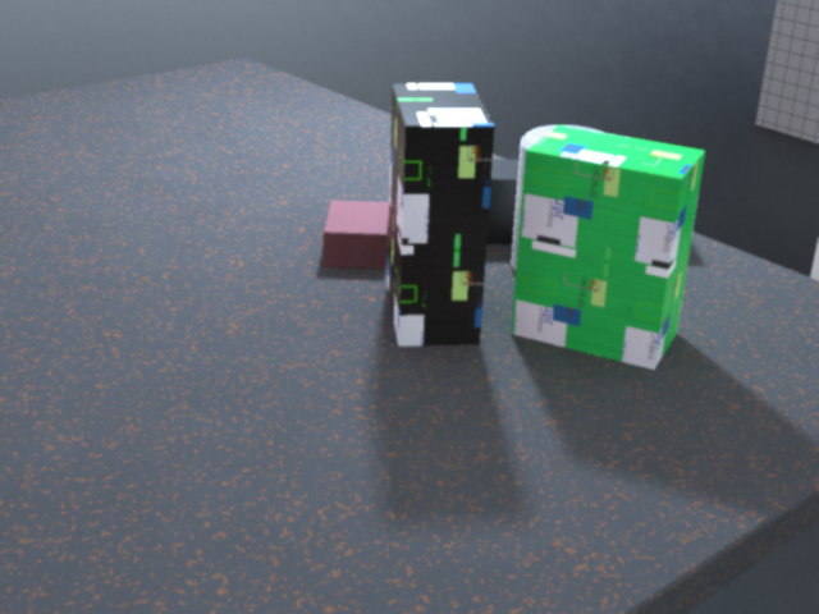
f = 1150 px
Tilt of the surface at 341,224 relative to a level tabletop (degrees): 0°
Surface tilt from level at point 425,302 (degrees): 90°
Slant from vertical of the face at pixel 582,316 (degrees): 0°
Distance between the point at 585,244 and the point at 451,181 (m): 0.100 meters
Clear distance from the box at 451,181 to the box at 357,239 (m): 0.030 meters
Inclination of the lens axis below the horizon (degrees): 27°
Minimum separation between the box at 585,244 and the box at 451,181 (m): 0.024 meters
